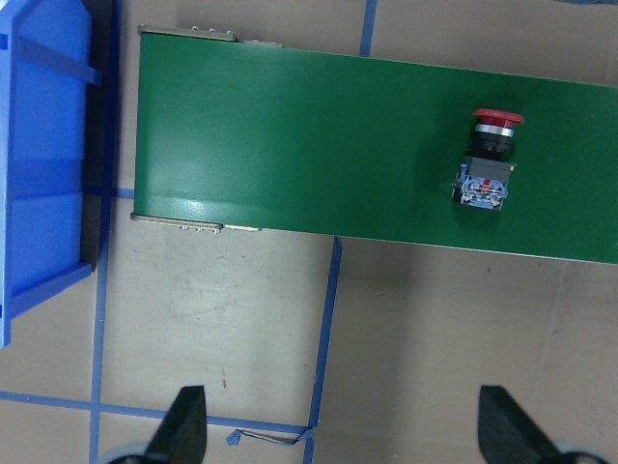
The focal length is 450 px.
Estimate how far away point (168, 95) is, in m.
0.370
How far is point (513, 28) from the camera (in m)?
0.428
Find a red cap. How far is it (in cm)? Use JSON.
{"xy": [490, 116], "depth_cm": 36.1}
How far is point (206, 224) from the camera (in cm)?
38.7
